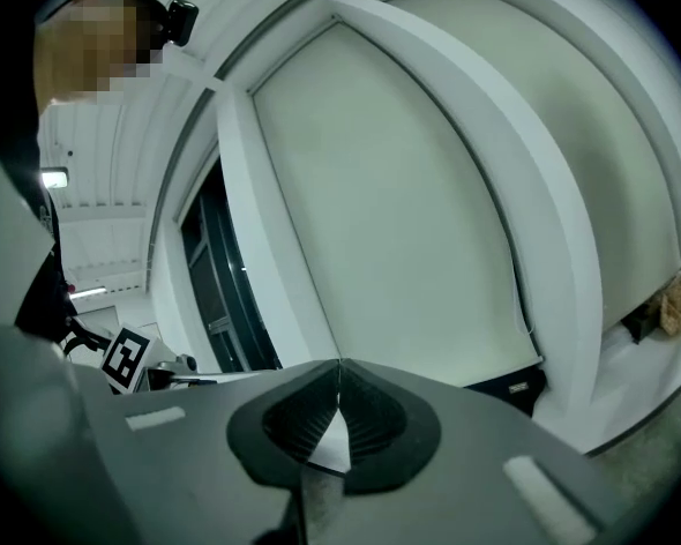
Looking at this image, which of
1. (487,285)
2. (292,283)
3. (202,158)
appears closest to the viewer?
(487,285)

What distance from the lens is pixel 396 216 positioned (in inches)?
20.86

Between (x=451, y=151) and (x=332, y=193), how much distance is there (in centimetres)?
42.8

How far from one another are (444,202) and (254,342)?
1.424 metres

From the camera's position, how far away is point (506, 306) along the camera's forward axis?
398 mm

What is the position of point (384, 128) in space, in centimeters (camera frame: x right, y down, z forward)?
(15.2, -50.4, 50.2)

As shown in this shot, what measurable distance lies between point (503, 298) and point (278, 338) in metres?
0.778

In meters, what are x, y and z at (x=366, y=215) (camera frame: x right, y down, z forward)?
(0.087, -0.195, 0.574)

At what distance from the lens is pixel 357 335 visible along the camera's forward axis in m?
0.644

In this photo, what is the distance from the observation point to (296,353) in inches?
23.17

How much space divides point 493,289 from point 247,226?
0.888 metres

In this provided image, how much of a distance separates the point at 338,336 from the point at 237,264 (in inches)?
42.07

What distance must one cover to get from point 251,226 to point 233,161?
0.381m

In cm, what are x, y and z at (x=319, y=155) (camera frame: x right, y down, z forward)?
(-8.8, -47.3, 63.0)

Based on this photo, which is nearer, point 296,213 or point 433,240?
point 433,240

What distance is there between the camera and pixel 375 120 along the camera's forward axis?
1.680ft

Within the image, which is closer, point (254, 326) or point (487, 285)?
point (487, 285)

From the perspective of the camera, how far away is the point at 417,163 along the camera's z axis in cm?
47.6

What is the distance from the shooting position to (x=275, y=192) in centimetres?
71.3

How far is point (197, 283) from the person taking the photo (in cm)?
156.3

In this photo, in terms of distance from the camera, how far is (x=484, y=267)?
1.388ft

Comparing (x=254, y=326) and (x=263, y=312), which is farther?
(x=254, y=326)

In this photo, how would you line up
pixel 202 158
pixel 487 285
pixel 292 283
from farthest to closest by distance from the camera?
1. pixel 202 158
2. pixel 292 283
3. pixel 487 285
